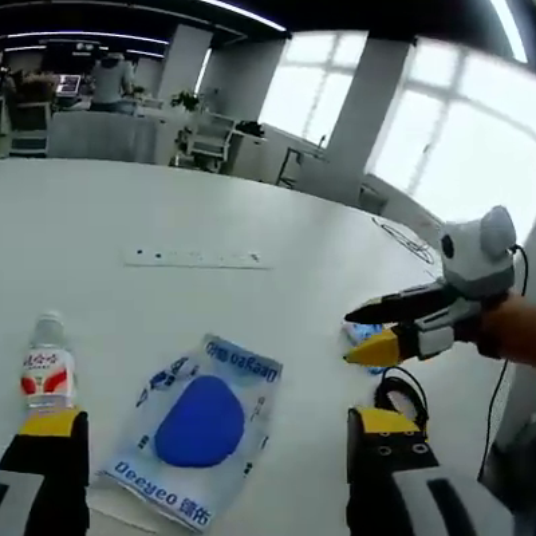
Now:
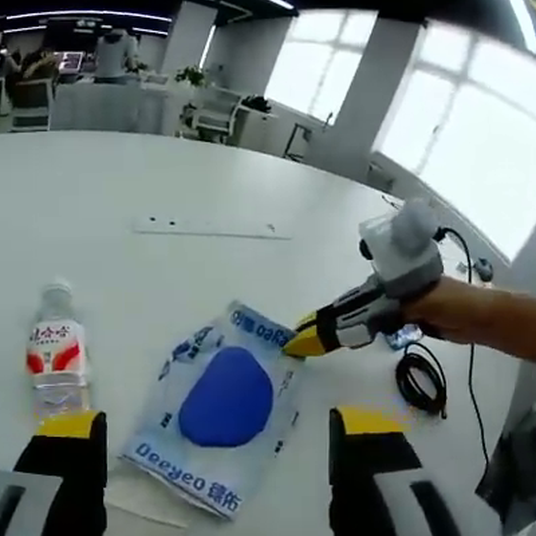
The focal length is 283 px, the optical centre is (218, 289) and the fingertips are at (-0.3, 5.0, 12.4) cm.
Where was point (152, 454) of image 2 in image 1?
[129, 472]
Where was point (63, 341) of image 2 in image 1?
[53, 366]
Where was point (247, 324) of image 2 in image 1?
[220, 354]
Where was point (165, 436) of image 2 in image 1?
[142, 456]
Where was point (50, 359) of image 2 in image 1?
[41, 382]
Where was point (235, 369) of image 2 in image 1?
[208, 396]
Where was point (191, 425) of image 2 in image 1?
[166, 447]
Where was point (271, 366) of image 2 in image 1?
[243, 393]
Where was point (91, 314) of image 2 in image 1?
[81, 341]
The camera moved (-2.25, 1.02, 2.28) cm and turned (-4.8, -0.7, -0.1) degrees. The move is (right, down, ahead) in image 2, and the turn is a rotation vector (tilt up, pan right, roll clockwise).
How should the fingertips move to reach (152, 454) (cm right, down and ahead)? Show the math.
Match in image 1: (129, 472)
Lens distortion: too large to triangulate
Estimated depth ≈ 18.1 cm
Right of the camera ≈ -5.0 cm
Down from the camera ≈ 12.4 cm
Offset = (right, down, depth) - fingertips = (-5.0, 12.4, 18.1) - (-0.3, 5.0, 12.4) = (-4.7, 7.4, 5.7) cm
If I closed now, would that point be between the fingertips? no
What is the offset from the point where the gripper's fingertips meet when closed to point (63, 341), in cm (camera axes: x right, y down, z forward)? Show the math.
Match in image 1: (53, 366)
Lens distortion: too large to triangulate
Estimated depth ≈ 18.5 cm
Right of the camera ≈ -11.5 cm
Down from the camera ≈ 3.9 cm
Offset = (right, down, depth) - fingertips = (-11.5, 3.9, 18.5) - (-0.3, 5.0, 12.4) = (-11.2, -1.1, 6.1) cm
If I closed now, would that point be between the fingertips? no
